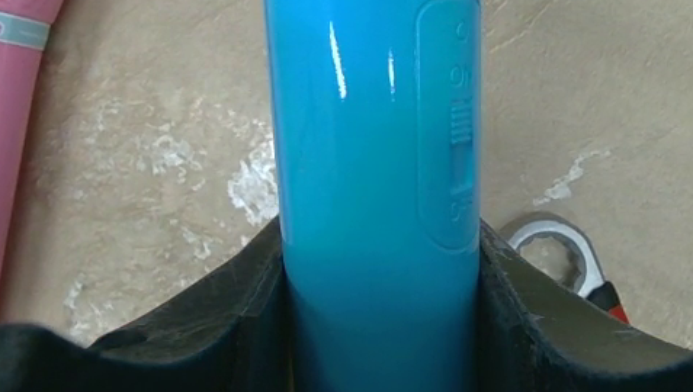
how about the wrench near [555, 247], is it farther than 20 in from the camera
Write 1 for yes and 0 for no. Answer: 0
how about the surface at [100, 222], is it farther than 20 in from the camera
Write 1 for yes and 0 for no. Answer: 0
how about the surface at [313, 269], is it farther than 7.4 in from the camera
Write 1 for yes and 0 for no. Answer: 0
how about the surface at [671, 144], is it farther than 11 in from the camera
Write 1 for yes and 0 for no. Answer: 0
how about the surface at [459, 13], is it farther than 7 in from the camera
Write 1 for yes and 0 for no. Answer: 0
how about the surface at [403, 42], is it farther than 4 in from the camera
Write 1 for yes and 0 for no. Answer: 0
